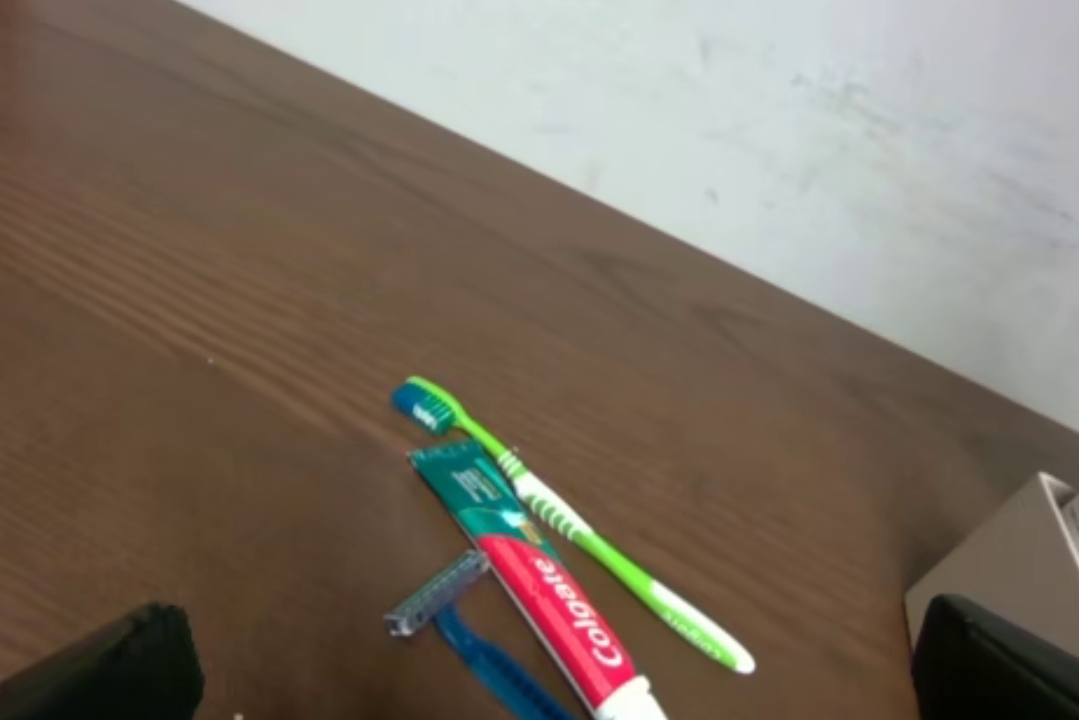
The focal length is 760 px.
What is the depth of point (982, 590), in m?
0.314
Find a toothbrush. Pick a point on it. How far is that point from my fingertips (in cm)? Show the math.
Where the fingertips would meet: at (531, 640), depth: about 9.5 cm
Toothbrush: at (421, 396), depth: about 33.3 cm
Forward = object depth - fingertip depth = 33.3 - 9.5 = 23.8 cm
Right of the fingertips: about -5.0 cm
Down from the fingertips: about -2.3 cm
Total distance = sqrt(forward^2 + right^2 + down^2) = sqrt(23.8^2 + (-5.0)^2 + (-2.3)^2) = 24.4 cm
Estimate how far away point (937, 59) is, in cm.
49.1
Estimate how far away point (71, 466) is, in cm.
25.6
